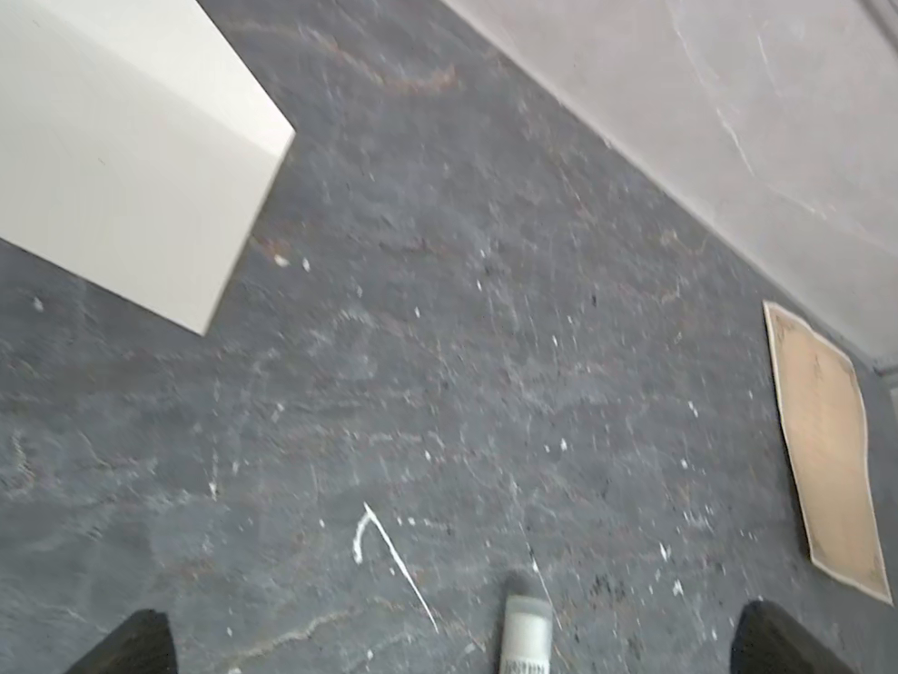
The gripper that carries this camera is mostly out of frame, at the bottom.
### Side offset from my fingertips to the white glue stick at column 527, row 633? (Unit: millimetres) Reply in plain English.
With respect to the gripper tips, the lateral displacement of the white glue stick at column 527, row 633 is 39 millimeters right.

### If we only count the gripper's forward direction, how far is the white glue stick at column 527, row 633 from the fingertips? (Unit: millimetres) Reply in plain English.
The approach-axis offset between the TCP and the white glue stick at column 527, row 633 is 147 millimeters.

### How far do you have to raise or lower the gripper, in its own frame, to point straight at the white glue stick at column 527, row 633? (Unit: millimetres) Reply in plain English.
For the arm to point straight at the white glue stick at column 527, row 633, its up/down shift in the tool frame is 199 millimeters down.

